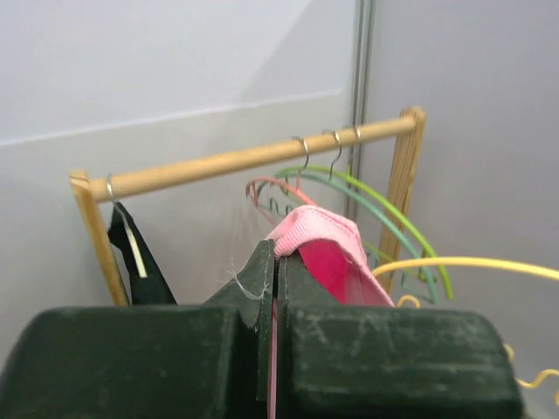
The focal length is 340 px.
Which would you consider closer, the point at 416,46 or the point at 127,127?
the point at 127,127

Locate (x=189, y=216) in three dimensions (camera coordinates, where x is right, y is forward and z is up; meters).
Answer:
(-0.186, 0.712, -0.012)

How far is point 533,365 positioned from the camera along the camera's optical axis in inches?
28.57

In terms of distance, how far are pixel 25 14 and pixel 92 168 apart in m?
0.225

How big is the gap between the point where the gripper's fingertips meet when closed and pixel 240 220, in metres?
0.652

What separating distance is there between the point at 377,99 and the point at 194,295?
2.117ft

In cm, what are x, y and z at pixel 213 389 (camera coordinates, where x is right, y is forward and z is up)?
(-0.6, 3.2, -1.7)

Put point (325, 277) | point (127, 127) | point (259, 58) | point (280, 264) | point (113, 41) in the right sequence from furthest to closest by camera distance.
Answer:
1. point (259, 58)
2. point (127, 127)
3. point (113, 41)
4. point (325, 277)
5. point (280, 264)

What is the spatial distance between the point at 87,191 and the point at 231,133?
380mm

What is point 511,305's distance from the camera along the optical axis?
0.726 meters

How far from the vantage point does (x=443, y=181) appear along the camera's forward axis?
30.16 inches

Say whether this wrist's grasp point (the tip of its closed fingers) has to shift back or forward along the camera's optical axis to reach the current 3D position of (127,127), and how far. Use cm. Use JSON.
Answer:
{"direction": "forward", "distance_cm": 42.8}

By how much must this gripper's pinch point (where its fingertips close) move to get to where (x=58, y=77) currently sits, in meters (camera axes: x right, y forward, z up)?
(-0.325, 0.350, 0.215)

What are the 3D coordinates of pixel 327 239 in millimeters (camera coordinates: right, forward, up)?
(18, 130, -11)

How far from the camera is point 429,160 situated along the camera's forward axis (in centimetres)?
77.8

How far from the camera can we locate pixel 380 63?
800mm

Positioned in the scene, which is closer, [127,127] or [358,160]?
[127,127]

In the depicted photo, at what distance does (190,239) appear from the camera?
73.5 cm

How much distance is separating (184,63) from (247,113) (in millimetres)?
157

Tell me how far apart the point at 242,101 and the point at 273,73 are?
92 mm

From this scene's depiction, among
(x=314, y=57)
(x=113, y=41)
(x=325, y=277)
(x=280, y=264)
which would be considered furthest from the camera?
(x=314, y=57)

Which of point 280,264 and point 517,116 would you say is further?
point 517,116

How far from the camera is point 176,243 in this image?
2.352 ft

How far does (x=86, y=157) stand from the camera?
0.554 m

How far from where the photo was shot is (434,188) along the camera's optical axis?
31.05 inches

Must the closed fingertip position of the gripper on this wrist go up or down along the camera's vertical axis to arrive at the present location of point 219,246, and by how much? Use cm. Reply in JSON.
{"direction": "down", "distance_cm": 6.4}

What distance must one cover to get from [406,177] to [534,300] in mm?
376
